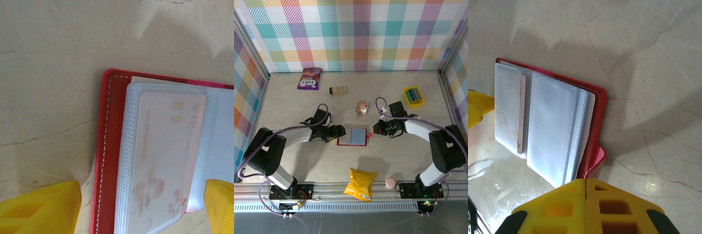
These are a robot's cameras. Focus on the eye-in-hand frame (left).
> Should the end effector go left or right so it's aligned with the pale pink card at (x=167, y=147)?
right
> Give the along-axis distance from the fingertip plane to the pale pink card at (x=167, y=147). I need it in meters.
0.022
